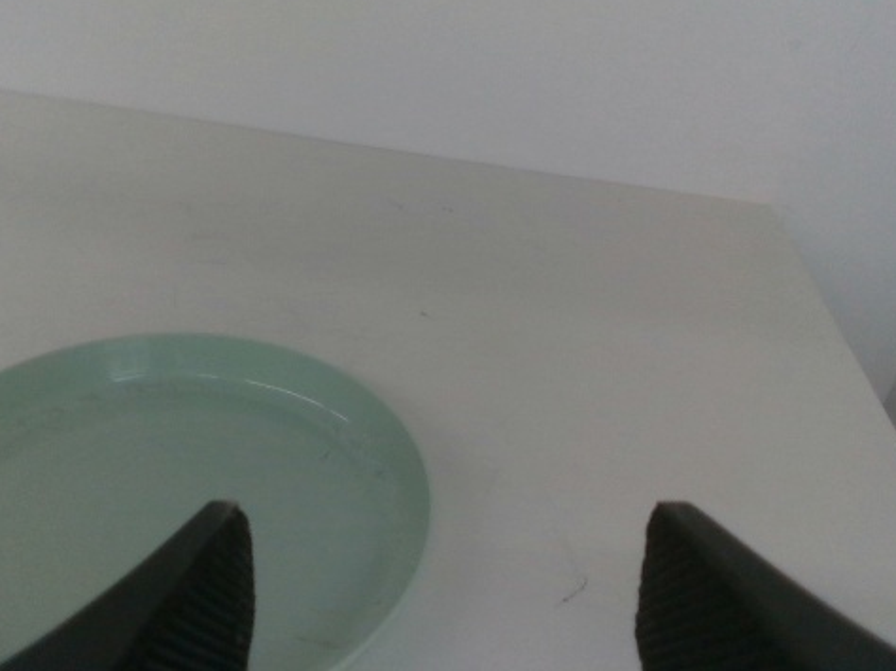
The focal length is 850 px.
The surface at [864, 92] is 9 cm above the table.
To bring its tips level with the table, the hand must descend 15 cm.
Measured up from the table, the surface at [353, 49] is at 7 cm.
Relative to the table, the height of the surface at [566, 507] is 0 cm.
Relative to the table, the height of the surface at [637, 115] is 5 cm.
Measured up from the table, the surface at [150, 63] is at 3 cm.
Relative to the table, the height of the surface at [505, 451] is 0 cm.
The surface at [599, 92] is 6 cm above the table.
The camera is 24 cm above the table.
